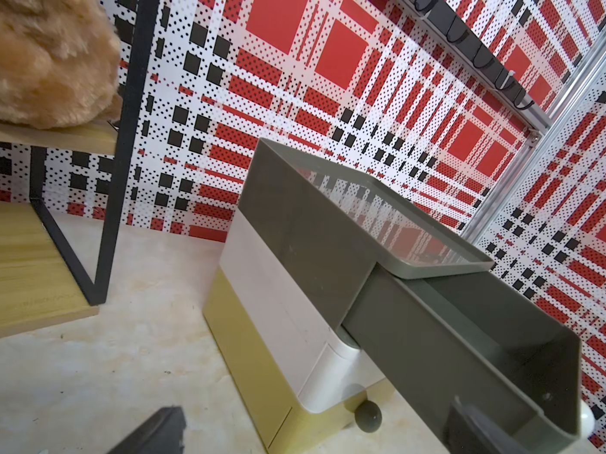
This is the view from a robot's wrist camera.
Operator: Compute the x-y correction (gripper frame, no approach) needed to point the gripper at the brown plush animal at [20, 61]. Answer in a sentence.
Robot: Move the gripper 146 mm to the left and 103 mm up.
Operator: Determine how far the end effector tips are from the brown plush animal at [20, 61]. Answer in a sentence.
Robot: From the end effector fingertips to the brown plush animal at [20, 61] it is 208 mm.
